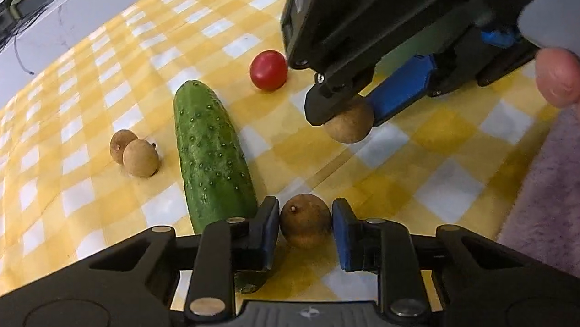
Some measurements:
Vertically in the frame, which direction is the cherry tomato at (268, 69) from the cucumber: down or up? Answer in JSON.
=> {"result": "up"}
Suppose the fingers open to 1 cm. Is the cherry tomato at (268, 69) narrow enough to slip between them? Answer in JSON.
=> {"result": false}
